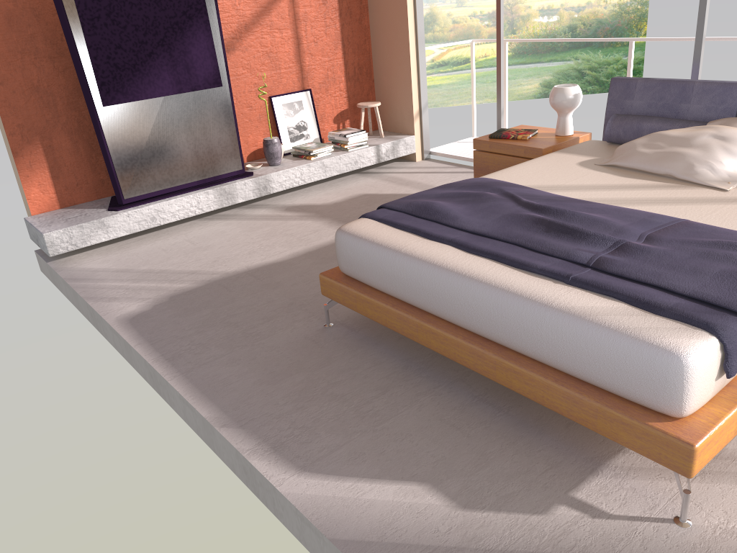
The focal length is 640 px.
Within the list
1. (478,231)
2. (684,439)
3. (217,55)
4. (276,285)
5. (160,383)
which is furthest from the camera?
(217,55)

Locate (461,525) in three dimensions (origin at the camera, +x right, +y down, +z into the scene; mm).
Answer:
(305, 814, 2088)

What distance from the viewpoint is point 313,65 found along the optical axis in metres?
6.14

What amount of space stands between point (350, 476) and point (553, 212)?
4.91ft

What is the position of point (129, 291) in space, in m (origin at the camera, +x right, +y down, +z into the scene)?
(-1.53, 0.10, 4.09)

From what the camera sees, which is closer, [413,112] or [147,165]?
[147,165]

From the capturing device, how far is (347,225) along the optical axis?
3187mm

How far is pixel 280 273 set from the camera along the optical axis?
163 inches

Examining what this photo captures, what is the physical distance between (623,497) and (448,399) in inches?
31.9

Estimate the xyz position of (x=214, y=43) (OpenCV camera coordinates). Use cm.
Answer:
(-122, -184, 505)

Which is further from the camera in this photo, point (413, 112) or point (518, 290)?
point (413, 112)

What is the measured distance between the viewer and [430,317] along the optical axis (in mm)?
2771

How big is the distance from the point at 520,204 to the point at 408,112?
3.53 metres

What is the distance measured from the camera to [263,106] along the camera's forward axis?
19.4ft

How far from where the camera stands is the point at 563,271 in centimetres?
241

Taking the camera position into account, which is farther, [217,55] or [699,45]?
[217,55]

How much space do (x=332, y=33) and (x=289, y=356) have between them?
4.08 meters

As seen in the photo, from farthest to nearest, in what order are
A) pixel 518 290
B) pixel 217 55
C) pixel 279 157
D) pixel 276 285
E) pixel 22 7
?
pixel 279 157
pixel 217 55
pixel 22 7
pixel 276 285
pixel 518 290

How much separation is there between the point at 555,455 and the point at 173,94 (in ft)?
13.0

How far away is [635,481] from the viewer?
2.20 m

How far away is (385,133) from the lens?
6623 mm

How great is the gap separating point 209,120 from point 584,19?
20.0 m

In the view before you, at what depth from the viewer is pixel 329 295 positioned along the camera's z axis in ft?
10.8
